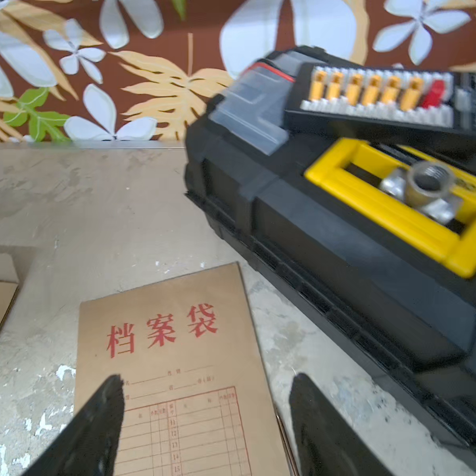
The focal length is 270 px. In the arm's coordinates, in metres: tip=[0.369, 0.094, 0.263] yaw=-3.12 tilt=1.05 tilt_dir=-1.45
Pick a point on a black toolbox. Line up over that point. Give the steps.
Black toolbox: at (381, 207)
Where the gripper would land: (243, 413)
Offset right in the image: about 0.116 m
Offset up in the image: about 0.115 m
Image right, in the arm's axes = (cos(yaw), sin(yaw)) = (cos(-3.12), sin(-3.12)) = (-1.000, -0.022)
Image up, in the arm's axes = (-sin(yaw), cos(yaw)) = (0.022, -1.000)
Move = offset right * image right + offset up * image up = 0.116 * (-1.000, -0.022) + 0.115 * (0.022, -1.000) = (-0.113, -0.118) m
Goal = tip + move = (0.369, 0.094) + (-0.113, -0.118) = (0.256, -0.024) m
Length of the move = sqrt((-0.113)^2 + (-0.118)^2) = 0.163 m
Lined up before the move (within 0.02 m)? 0.163 >= 0.02, so no
